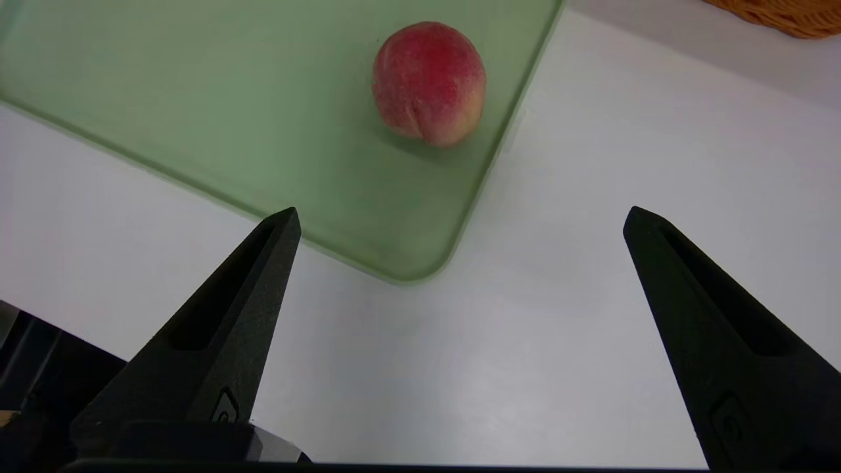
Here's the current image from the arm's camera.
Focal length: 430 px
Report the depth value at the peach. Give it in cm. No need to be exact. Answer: 24
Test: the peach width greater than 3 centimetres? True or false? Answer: True
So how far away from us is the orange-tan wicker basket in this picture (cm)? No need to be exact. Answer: 28
